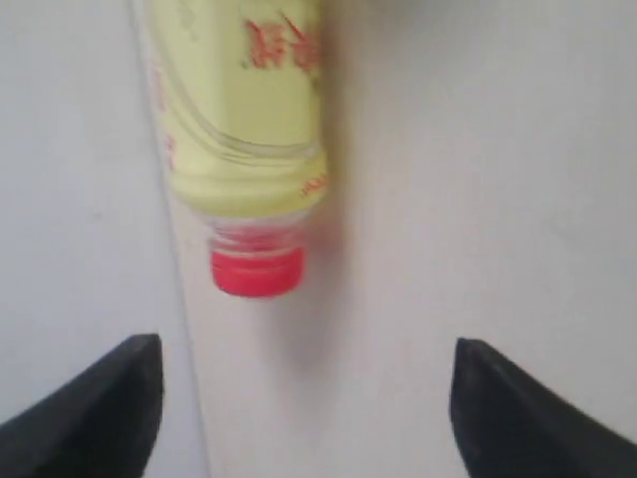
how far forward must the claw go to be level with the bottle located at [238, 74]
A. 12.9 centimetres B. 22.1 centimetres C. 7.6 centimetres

C

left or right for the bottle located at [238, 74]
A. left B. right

A

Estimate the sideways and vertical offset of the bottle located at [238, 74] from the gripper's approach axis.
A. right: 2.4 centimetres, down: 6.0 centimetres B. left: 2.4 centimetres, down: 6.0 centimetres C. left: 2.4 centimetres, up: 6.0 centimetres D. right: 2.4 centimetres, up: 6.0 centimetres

C

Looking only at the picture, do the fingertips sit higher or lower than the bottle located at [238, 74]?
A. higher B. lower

B

